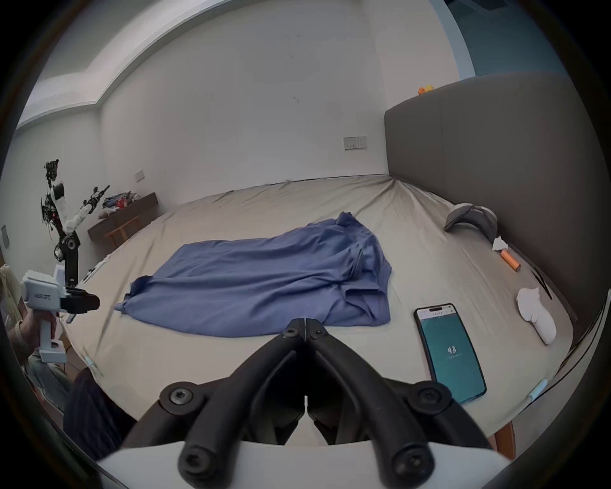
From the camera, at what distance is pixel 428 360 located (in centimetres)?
16.4

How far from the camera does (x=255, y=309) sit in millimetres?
285

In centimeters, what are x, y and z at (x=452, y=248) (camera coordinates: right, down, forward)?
(35.8, 0.9, 34.4)

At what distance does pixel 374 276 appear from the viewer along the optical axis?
12.26 inches

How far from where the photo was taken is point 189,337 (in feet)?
0.81

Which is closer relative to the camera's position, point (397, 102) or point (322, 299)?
point (322, 299)

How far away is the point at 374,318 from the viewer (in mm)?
243

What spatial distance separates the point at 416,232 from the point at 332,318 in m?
0.35

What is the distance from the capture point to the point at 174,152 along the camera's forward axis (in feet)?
4.00

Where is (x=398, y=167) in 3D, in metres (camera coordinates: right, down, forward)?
(0.612, -0.507, 1.023)

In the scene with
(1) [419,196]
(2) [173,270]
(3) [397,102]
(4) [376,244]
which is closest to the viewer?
(4) [376,244]

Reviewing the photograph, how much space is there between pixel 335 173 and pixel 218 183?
979 mm

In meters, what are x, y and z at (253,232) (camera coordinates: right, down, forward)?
(-0.177, -0.040, 0.591)

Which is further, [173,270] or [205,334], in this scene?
[173,270]

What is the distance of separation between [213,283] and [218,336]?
145 mm

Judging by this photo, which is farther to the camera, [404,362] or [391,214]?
[391,214]

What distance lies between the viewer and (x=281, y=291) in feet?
1.02

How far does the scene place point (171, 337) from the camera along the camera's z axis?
0.24 m

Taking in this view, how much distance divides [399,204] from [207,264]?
2.240 ft

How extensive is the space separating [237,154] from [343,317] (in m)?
1.42

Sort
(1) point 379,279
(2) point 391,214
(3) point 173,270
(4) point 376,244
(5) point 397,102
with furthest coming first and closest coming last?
1. (5) point 397,102
2. (2) point 391,214
3. (3) point 173,270
4. (4) point 376,244
5. (1) point 379,279

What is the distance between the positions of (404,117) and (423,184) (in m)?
0.40

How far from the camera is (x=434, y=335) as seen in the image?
0.19 meters
